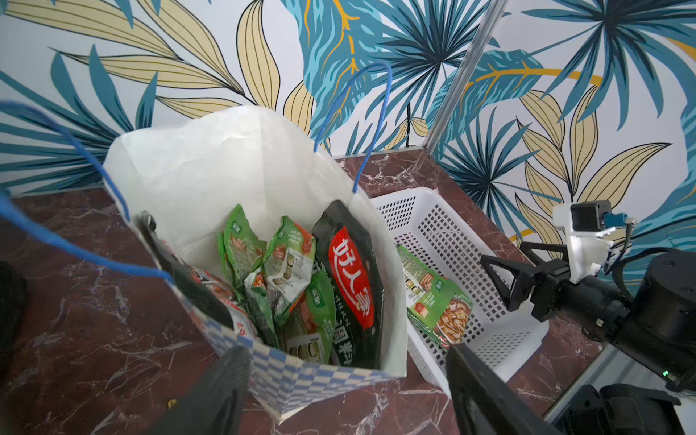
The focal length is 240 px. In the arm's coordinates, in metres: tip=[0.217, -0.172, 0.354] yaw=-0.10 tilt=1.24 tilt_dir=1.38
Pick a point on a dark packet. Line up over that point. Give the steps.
Dark packet: pixel (344, 243)
Spot straight below the gripper: (283, 431)
Offset right in the picture ≈ 0.026 m
Offset up in the picture ≈ 0.137 m
Picture right, in the arm's axes = (cos(yaw), sin(yaw)) = (cos(-0.10), sin(-0.10)) = (0.995, -0.100)
Picture up, in the arm's axes = (-sin(yaw), cos(yaw)) = (0.100, 0.995)
Move = offset right × picture right + offset up × picture up = 0.026 × (0.995, -0.100) + 0.137 × (0.100, 0.995) = (0.040, 0.134) m
New position = tip + move = (0.217, -0.172) + (0.040, 0.134) = (0.257, -0.038) m
Distance to move = √(0.040² + 0.134²) = 0.140 m
Already lined up (within 0.02 m)? 0.140 ≥ 0.02, so no
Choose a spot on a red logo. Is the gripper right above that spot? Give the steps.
Red logo: pixel (349, 270)
Spot straight below the gripper: (283, 431)
Offset right in the picture ≈ 0.036 m
Offset up in the picture ≈ 0.116 m
Picture right, in the arm's axes = (cos(yaw), sin(yaw)) = (cos(-0.10), sin(-0.10)) = (0.995, -0.100)
Picture up, in the arm's axes = (-sin(yaw), cos(yaw)) = (0.100, 0.995)
Move = offset right × picture right + offset up × picture up = 0.036 × (0.995, -0.100) + 0.116 × (0.100, 0.995) = (0.047, 0.112) m
New position = tip + move = (0.217, -0.172) + (0.047, 0.112) = (0.264, -0.060) m
Distance to move = √(0.047² + 0.112²) = 0.121 m
Lined up (within 0.02 m)? 0.121 ≥ 0.02, so no
